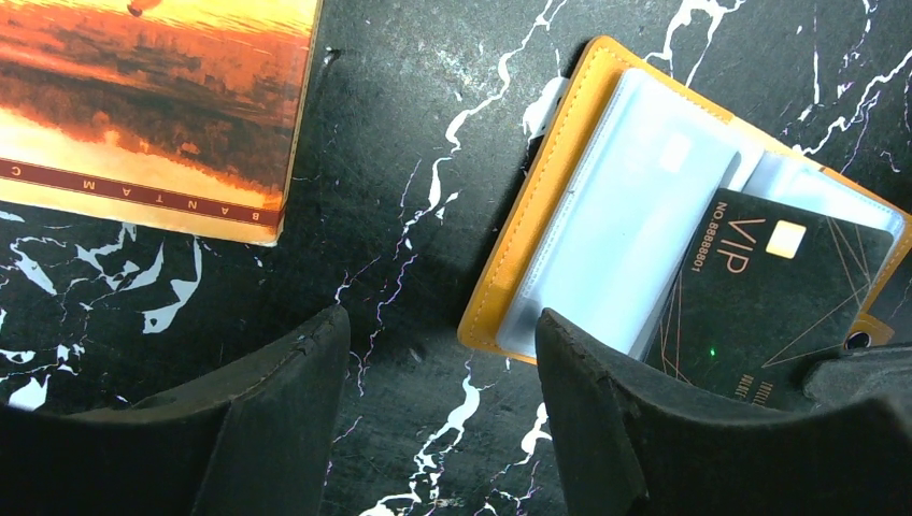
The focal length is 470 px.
Operator: how far do the fingers have to go forward to get to the black credit card located at [780, 268]
Give it in metres. Use a full sentence.
Robot: Along the tool axis, the black credit card located at [780, 268] sits beyond the tool tip by 0.014 meters.
Operator: Is the gripper currently to the right of the orange booklet located at [153, 86], so that it must move left? (yes/no)
Robot: yes
Operator: How far ahead along the tool axis is the orange booklet located at [153, 86] from the TCP? Give it in metres. Use a full sentence.
Robot: Along the gripper's pointing direction, the orange booklet located at [153, 86] lies ahead of the fingertips by 0.014 meters.
